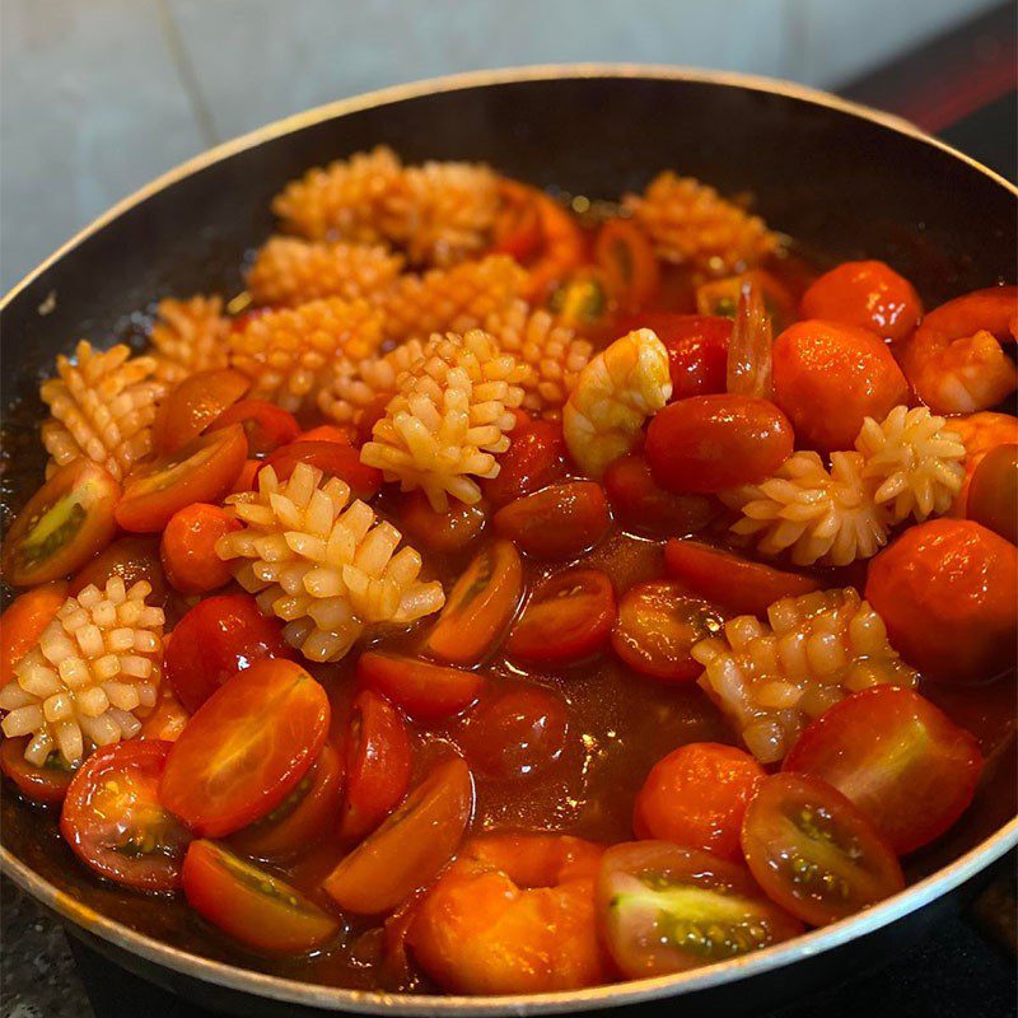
- How wide is the halved cherry tomato at (681, 910) where the fingers would close on it?
- 22 mm
- How far should the jaws open to grab the shrimp at (513, 918)?
- 34 mm
- Can you estimate how long the halved cherry tomato at (681, 910) is?
- 36 mm
